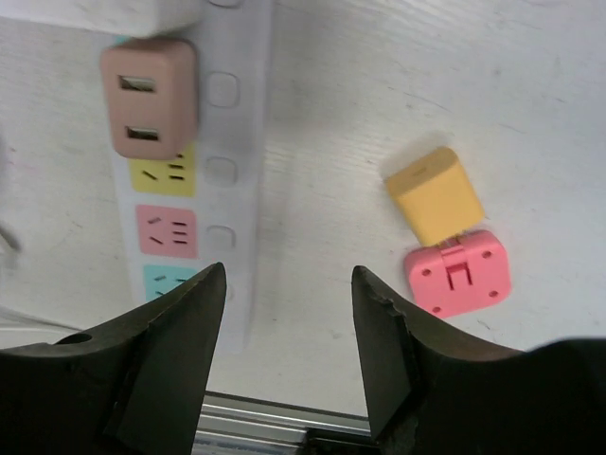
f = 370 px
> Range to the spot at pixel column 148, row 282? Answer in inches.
Close to 9.3 inches.
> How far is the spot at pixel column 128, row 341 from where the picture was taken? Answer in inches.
I'd say 2.9 inches.
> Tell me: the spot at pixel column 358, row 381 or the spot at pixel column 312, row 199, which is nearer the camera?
The nearer one is the spot at pixel column 312, row 199.
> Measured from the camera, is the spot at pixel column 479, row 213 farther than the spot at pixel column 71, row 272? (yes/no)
no
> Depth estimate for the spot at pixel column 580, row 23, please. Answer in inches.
Roughly 7.2 inches.
